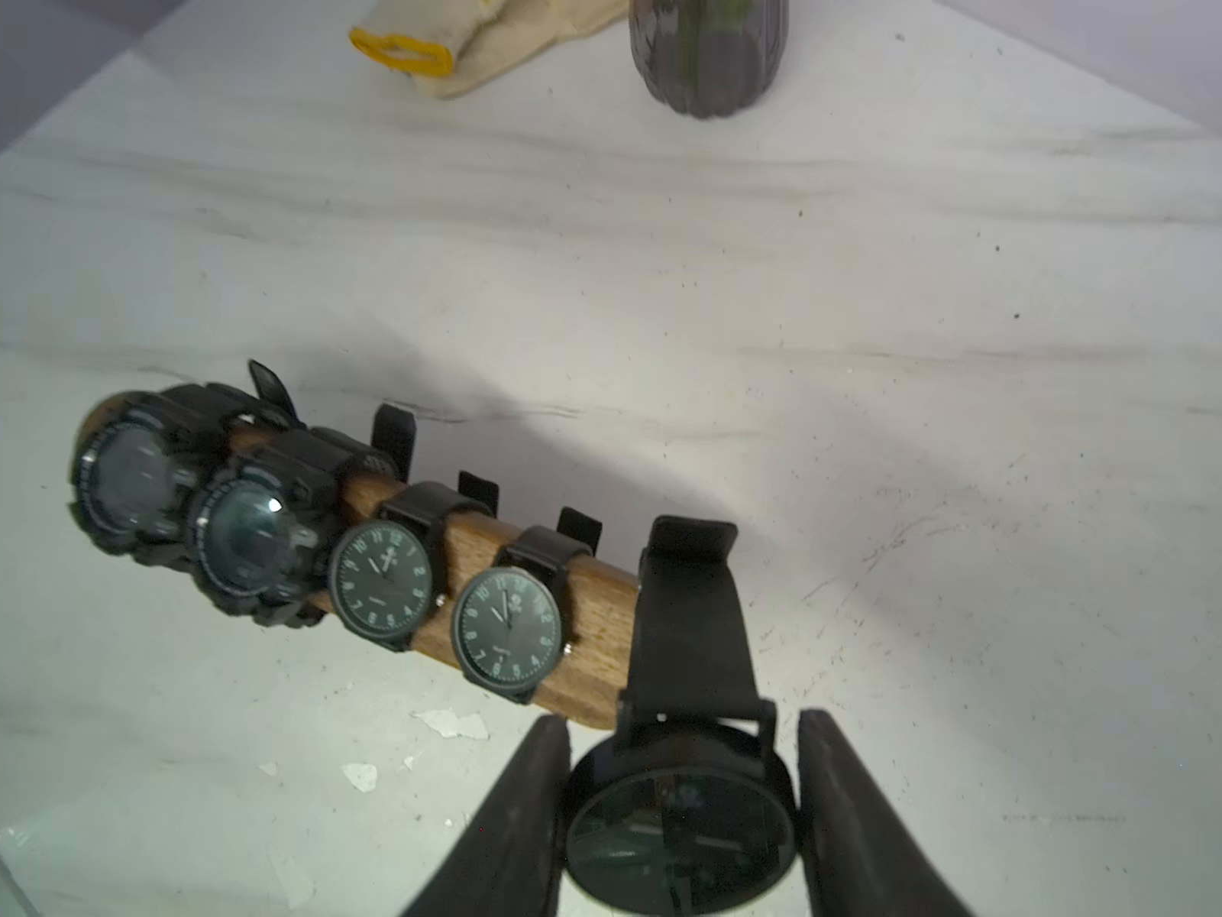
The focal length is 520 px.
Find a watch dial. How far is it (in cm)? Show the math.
Position in the image: (379, 562)
Edges: (330, 585), (432, 573)
Size in the image = sqrt((432 - 330)^2 + (585 - 573)^2) = 103 px
Physical size ≈ 3.8 cm
Distance = focal length * physical size / size in the image = 520 * 3.8 / 103 = 19.2 cm
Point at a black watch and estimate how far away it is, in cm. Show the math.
Position in the image: (267, 523)
Edges: (209, 482), (330, 546)
Size in the image = sqrt((330 - 209)^2 + (546 - 482)^2) = 137 px
Physical size ≈ 4.8 cm
Distance = focal length * physical size / size in the image = 520 * 4.8 / 137 = 18.2 cm
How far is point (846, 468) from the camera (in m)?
0.281
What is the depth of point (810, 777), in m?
0.085
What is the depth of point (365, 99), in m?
0.363
